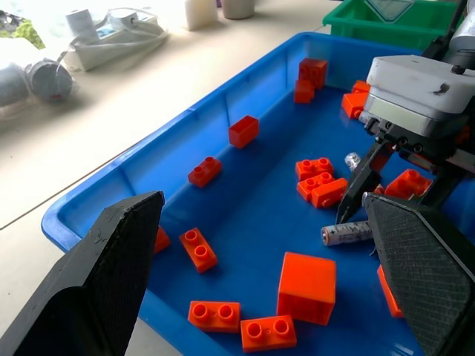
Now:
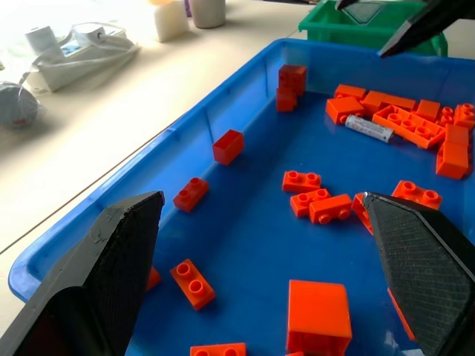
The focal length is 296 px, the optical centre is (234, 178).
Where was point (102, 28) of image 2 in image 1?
[135, 14]
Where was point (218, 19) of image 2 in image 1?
[247, 11]
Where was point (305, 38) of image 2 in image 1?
[328, 32]
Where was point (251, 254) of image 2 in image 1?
[255, 228]
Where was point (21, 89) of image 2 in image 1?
[59, 66]
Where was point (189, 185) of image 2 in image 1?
[204, 163]
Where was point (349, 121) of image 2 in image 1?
[362, 116]
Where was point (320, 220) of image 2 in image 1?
[323, 204]
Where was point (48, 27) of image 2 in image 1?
[87, 10]
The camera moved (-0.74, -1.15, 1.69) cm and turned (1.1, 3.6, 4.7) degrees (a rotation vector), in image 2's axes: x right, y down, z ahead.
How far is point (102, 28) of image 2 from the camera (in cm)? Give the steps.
In image 1: (135, 14)
Lens distortion: small
Without the rotation = (135, 14) rotated by (-1.1, -3.6, -4.7) degrees = (102, 27)
Shift in y = 27 - 28 = -1 px, too small to triangulate
Depth ≈ 45.4 cm
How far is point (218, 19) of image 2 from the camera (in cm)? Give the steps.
In image 1: (247, 11)
Lens distortion: small
Without the rotation = (247, 11) rotated by (-1.1, -3.6, -4.7) degrees = (215, 19)
Shift in x = 215 - 218 = -3 px, too small to triangulate
Depth ≈ 56.5 cm
